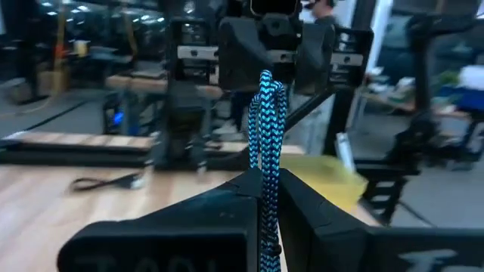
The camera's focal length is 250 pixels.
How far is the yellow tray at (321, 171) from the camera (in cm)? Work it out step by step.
Real size ~ 14.4 cm
Edges: (297, 155), (359, 198)
Size in pixels = sqrt((359 - 297)**2 + (198 - 155)**2) = 75 px
Distance from the camera = focal length * real size / size in pixels = 250 * 14.4 / 75 = 48.0 cm
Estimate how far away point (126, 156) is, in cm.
54.0
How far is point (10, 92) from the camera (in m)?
3.51
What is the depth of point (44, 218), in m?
0.35
